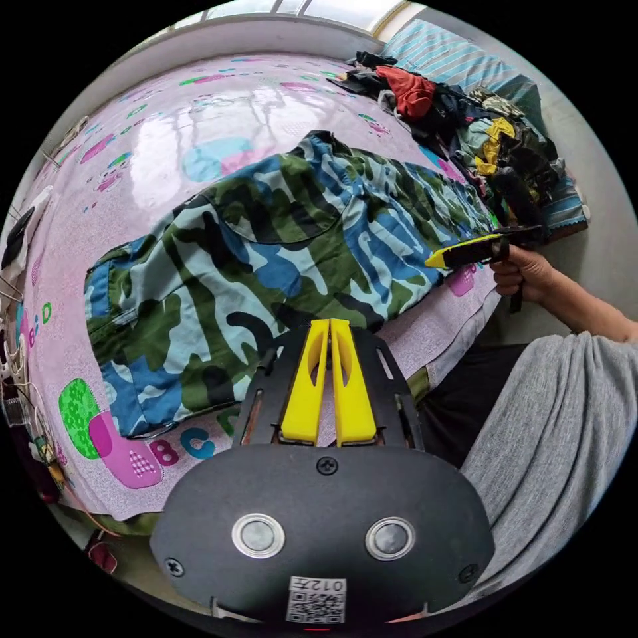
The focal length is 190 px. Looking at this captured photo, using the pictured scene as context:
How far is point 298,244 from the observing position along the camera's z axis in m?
0.242

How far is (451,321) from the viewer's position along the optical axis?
0.324m

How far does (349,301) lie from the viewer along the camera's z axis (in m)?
0.255

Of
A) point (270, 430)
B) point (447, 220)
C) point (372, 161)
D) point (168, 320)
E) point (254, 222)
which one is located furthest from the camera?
point (447, 220)

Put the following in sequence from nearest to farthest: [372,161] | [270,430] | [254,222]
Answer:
1. [270,430]
2. [254,222]
3. [372,161]

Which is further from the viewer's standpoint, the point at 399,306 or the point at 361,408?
the point at 399,306

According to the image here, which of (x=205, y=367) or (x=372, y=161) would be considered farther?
(x=372, y=161)

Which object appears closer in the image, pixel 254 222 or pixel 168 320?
pixel 168 320

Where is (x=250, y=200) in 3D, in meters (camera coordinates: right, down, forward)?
(-0.093, -0.161, 0.203)

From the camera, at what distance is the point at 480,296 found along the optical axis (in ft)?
1.243

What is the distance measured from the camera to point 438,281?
0.286 m

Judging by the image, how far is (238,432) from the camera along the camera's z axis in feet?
0.197

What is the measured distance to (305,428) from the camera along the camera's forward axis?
2.48 inches

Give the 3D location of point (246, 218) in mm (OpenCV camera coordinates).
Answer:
(-96, -135, 207)

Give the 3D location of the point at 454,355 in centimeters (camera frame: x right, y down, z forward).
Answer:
(27.4, 6.5, 32.4)

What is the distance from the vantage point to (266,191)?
213 millimetres

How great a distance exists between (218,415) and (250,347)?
9.2 cm

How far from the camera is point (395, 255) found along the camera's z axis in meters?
0.284

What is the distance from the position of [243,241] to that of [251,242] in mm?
11

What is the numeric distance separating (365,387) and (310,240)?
227 millimetres

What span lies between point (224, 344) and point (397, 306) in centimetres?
23.4

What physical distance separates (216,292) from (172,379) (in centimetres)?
11.3

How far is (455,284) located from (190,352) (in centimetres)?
48.7
